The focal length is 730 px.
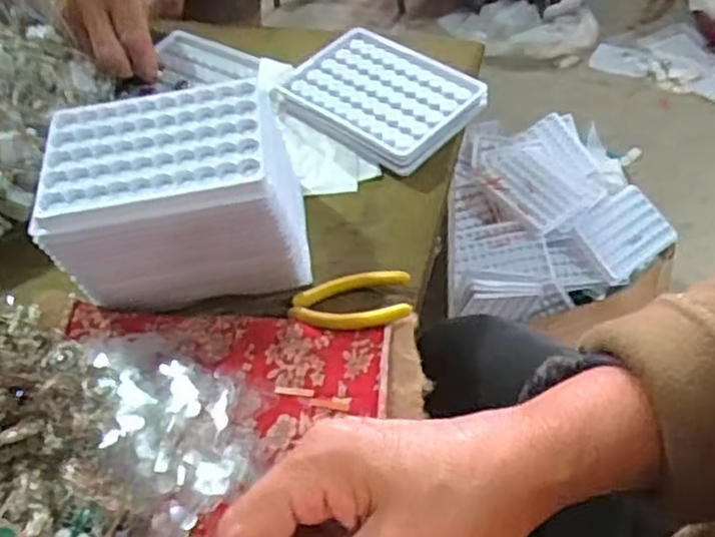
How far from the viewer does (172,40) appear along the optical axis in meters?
0.611

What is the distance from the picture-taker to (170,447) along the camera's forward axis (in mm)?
374

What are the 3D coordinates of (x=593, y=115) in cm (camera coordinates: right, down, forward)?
(51.0, -33.1, 157.7)

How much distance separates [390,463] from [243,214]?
180 mm

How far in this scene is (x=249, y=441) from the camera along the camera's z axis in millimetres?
374

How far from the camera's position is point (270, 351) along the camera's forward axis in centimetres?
40.5

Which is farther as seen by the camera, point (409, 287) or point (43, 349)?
point (409, 287)

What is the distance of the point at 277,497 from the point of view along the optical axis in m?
0.252

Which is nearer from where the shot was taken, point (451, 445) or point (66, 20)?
point (451, 445)

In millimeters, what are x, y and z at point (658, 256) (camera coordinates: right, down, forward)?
(385, -15, 931)

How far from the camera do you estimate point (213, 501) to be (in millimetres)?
355

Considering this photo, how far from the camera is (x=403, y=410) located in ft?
1.237

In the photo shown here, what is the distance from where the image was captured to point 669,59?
63.32 inches

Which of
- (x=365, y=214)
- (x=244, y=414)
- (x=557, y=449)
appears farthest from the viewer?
(x=365, y=214)

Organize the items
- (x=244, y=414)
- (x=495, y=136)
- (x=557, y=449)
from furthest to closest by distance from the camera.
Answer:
(x=495, y=136) > (x=244, y=414) > (x=557, y=449)

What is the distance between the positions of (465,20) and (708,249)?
77.4 centimetres

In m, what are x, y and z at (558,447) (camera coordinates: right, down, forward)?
(0.071, 0.063, 0.257)

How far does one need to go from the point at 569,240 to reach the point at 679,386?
0.677 metres

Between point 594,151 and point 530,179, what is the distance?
0.104 meters

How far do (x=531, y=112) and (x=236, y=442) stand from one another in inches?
53.94

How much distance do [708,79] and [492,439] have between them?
1.576 meters

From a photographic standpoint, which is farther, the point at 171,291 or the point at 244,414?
the point at 171,291

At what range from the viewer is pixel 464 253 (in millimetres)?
923
